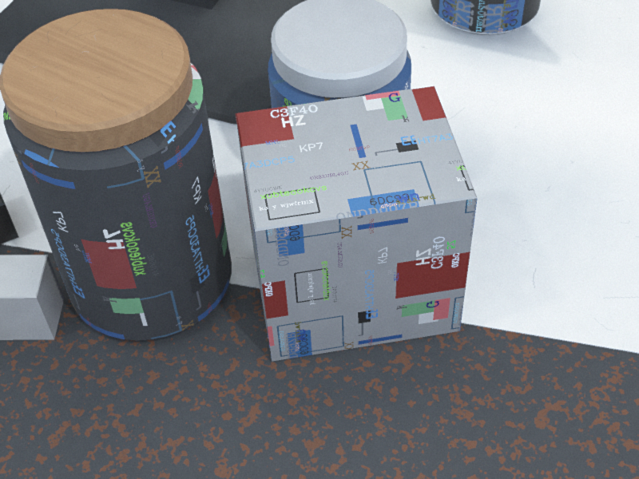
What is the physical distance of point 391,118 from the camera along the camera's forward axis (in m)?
0.443

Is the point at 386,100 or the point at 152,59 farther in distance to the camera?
the point at 386,100

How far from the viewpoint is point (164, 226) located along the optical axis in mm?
426

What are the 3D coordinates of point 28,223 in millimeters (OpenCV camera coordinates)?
(-164, -9, 543)

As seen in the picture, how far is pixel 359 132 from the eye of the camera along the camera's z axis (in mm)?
438

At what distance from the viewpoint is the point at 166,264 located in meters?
0.444

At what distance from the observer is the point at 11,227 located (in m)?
0.528

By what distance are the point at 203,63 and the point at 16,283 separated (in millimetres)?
211

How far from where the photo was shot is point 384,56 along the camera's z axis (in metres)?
0.458

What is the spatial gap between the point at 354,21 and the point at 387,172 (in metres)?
0.098

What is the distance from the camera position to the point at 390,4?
0.665m

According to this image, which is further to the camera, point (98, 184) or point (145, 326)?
point (145, 326)

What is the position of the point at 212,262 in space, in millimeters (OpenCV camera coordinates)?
(-52, 11, 470)

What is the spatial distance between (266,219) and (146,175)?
0.174ft

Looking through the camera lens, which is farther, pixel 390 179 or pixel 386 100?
pixel 386 100

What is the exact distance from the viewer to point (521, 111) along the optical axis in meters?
0.590

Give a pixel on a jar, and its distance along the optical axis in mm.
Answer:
(121,169), 392 mm

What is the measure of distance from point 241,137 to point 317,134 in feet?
0.113
